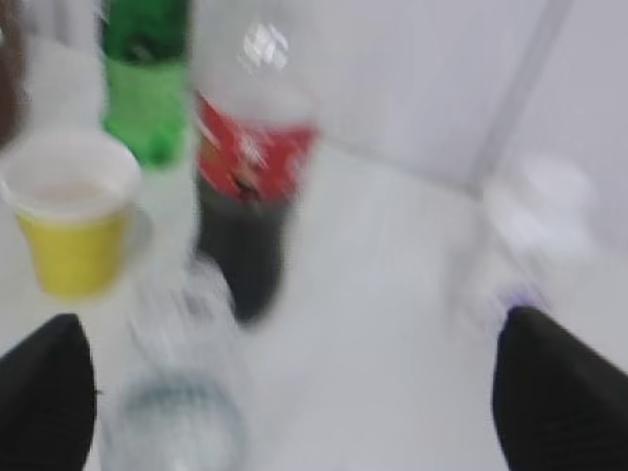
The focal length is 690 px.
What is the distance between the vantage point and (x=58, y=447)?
104mm

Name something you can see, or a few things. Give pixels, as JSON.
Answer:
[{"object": "cestbon", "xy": [170, 444]}]

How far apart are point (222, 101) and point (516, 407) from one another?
27.3cm

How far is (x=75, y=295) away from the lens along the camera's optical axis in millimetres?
450

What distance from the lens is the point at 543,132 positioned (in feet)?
1.84

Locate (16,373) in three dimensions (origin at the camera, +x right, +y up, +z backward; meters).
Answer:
(-0.041, -0.019, -0.095)

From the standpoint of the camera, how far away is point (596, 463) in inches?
3.49

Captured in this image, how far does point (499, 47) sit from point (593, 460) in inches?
19.29

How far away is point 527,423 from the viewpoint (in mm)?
109

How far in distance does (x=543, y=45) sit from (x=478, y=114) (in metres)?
0.08

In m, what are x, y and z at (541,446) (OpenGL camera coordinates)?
(0.034, -0.032, -0.105)

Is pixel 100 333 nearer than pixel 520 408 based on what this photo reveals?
No

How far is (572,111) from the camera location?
54.0 centimetres

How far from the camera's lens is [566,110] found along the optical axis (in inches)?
21.33

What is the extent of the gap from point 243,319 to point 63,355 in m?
0.35

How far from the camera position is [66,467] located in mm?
108
